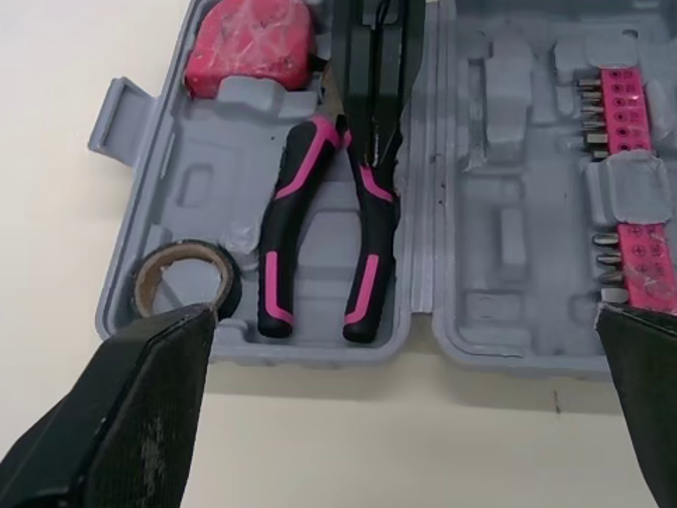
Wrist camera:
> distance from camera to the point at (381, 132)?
22 centimeters
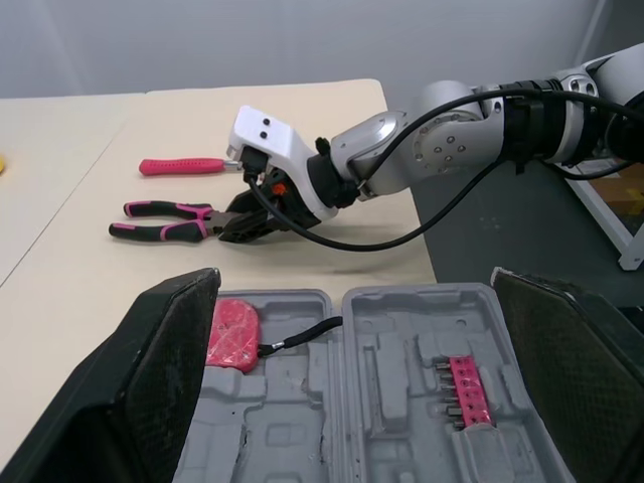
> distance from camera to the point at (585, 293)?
7 centimeters
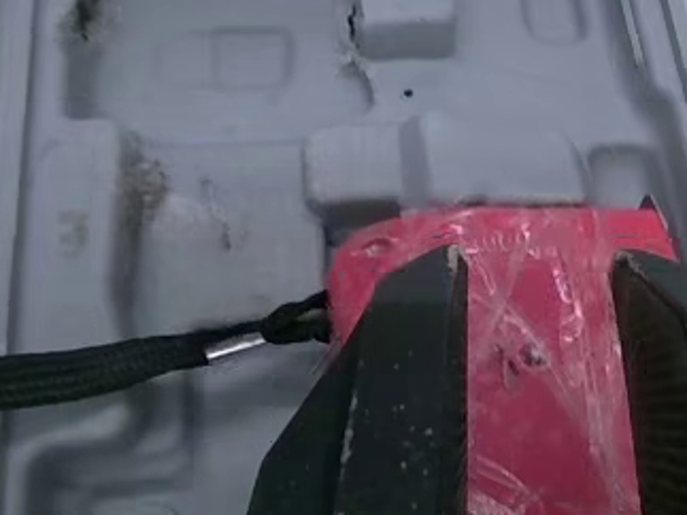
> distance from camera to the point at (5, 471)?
13 centimeters
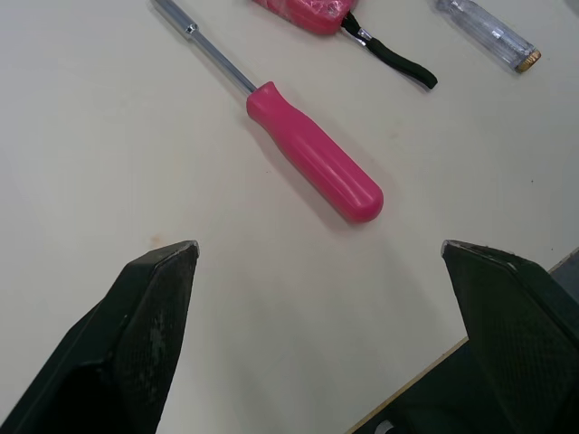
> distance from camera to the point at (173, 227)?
18 centimeters
